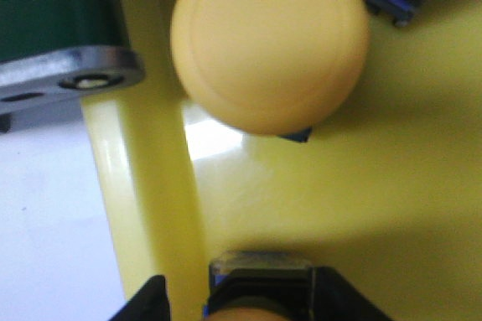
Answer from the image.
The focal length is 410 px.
1. how much left or right till im lined up with the glossy yellow plastic tray @ 392,199
Right by 5.5 centimetres.
2. you need to point at the glossy yellow plastic tray @ 392,199 - up or down in your camera picture?
Up.
